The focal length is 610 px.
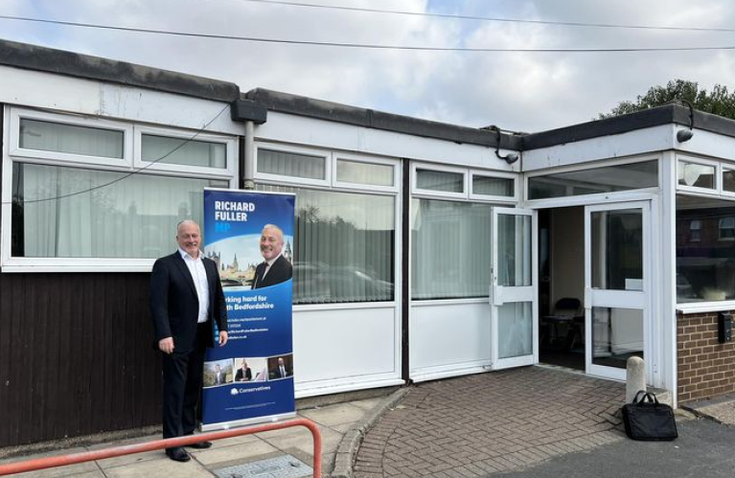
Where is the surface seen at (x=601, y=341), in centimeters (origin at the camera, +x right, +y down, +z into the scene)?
(277, 121, 718)

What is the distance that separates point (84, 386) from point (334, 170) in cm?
312

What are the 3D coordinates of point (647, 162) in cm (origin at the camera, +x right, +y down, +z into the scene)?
(313, -86, 680)

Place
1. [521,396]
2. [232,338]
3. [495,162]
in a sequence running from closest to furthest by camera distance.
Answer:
[232,338], [521,396], [495,162]

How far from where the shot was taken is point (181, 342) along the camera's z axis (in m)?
4.63

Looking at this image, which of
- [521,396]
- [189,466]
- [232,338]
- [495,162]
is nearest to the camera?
[189,466]

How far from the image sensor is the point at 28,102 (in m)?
4.68

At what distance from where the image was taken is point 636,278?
6.81 meters

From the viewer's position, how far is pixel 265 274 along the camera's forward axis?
212 inches

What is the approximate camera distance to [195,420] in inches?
195

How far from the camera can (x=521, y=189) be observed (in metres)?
8.20

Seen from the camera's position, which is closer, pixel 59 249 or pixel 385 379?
pixel 59 249

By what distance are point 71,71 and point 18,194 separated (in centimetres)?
107

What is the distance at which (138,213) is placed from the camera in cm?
532

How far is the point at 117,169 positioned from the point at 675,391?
594cm

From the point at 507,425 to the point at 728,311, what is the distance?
3410 mm

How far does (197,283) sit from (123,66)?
1.94 metres

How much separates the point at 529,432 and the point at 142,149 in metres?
4.25

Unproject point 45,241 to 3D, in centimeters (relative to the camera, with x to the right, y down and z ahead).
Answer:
(-260, 2, 487)

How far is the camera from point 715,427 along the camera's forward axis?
5907 mm

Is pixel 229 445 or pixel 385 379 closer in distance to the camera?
pixel 229 445

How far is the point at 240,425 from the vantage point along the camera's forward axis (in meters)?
5.19

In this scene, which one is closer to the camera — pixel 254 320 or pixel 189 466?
pixel 189 466
